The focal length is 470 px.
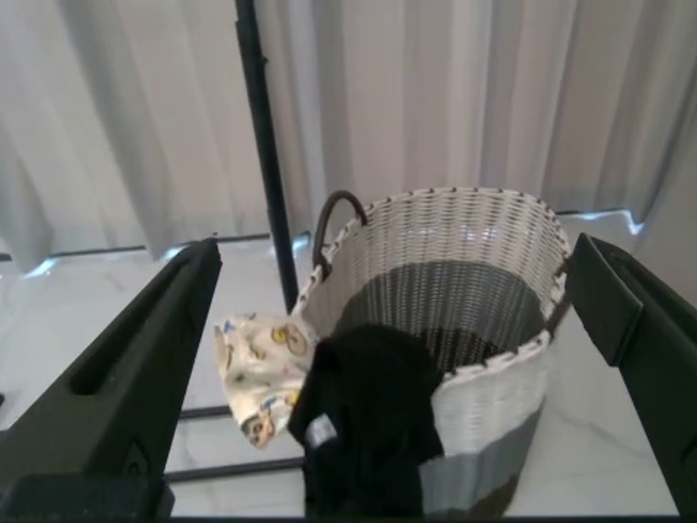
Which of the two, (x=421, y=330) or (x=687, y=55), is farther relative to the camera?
(x=687, y=55)

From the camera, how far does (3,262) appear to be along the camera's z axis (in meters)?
1.488

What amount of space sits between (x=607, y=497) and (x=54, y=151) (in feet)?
5.230

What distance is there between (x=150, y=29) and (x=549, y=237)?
3.588 ft

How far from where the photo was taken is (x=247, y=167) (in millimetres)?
1437

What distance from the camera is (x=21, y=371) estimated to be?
3.668 feet

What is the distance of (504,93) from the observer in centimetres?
130.8

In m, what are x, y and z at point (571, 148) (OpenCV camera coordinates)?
(0.697, -0.352, 1.445)

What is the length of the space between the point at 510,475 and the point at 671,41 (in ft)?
4.255

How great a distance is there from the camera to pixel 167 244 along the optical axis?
4.994 feet

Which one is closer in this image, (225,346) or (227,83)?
(225,346)

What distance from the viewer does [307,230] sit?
151.2 centimetres

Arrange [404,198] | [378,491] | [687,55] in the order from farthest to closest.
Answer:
1. [687,55]
2. [404,198]
3. [378,491]

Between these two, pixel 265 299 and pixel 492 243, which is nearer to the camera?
pixel 492 243

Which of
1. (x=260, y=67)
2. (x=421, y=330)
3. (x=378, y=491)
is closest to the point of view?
(x=378, y=491)

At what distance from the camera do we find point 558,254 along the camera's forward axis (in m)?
0.647

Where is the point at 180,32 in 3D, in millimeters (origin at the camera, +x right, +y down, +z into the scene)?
(-427, -585, 1205)

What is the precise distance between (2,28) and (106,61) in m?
0.248

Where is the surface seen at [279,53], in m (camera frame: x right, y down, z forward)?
(-0.176, -0.537, 1.213)

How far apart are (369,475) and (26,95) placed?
1.391 m

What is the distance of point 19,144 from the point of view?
135.0 centimetres

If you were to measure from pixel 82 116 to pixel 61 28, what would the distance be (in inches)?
8.89

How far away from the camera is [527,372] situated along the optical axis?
0.491 meters
